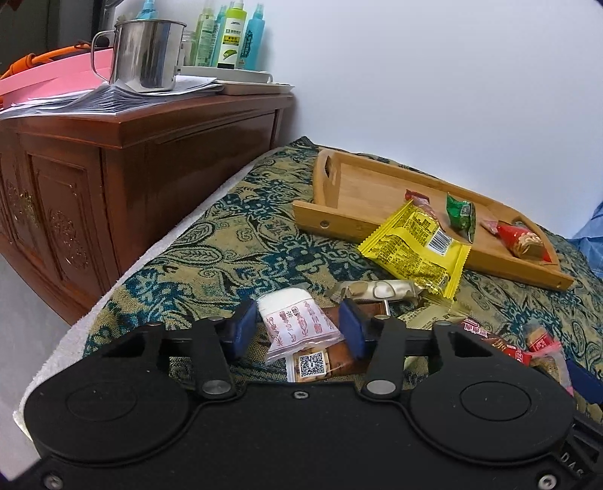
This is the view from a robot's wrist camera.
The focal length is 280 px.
<question>Compare the depth of the spot at (x=429, y=249) and the white packet located at (x=297, y=320). Which is farther? Return JSON.</question>
<answer>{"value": "spot at (x=429, y=249)"}</answer>
<question>Depth estimate for the spot at (x=394, y=258), please. [metres] Round it. Return JSON.</question>
<answer>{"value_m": 0.21}</answer>
<question>Estimate the distance from the camera to the spot at (x=67, y=261). [metres] Round it. Return JSON.</question>
<answer>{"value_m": 0.31}</answer>
<question>Camera-to-spot at (x=309, y=356) range in metres? Round it. Return JSON.</question>
<answer>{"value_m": 0.14}</answer>
<question>Depth-wise, which is further back, the spot at (x=204, y=209) or the spot at (x=270, y=259)? Return JSON.</question>
<answer>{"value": "spot at (x=204, y=209)"}</answer>
<question>Please give distance of the white packet located at (x=297, y=320) from the spot at (x=204, y=209). [metres] Round it. Return JSON.</question>
<answer>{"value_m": 0.20}</answer>
<question>So how far away from us is the spot at (x=495, y=315) in this picture in metres? Round it. Return JSON.</question>
<answer>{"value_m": 0.20}</answer>
